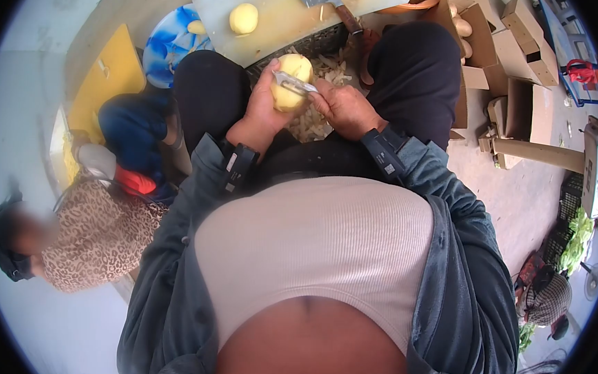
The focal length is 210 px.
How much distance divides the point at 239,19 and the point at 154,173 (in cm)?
48.3

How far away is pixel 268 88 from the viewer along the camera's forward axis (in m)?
0.306

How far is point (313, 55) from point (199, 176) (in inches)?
22.88

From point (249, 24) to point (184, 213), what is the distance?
1.459 ft

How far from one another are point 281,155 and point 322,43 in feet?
1.605

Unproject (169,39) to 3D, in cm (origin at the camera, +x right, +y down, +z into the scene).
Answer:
(-58.5, -65.2, 64.3)

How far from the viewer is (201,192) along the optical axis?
0.898 feet

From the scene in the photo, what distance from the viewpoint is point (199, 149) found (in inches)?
11.48

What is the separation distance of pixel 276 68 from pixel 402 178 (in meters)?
0.250

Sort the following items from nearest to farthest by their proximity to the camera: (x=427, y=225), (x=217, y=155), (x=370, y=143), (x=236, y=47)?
(x=427, y=225)
(x=370, y=143)
(x=217, y=155)
(x=236, y=47)

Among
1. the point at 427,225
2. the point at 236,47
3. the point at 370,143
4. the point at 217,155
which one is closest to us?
the point at 427,225

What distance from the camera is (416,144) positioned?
0.905 feet

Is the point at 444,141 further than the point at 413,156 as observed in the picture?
Yes

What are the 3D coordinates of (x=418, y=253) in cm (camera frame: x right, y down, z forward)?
(9.7, 5.5, 14.6)

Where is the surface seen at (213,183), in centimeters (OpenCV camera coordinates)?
(-12.3, -0.5, 28.6)

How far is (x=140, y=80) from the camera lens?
18.31 inches

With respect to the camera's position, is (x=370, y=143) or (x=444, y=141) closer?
(x=370, y=143)

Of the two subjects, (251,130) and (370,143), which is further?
(251,130)

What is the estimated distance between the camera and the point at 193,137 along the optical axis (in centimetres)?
32.7

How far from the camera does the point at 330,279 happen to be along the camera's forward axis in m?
0.147

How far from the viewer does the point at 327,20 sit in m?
0.401

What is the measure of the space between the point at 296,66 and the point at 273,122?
100 mm

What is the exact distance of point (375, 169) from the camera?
255mm
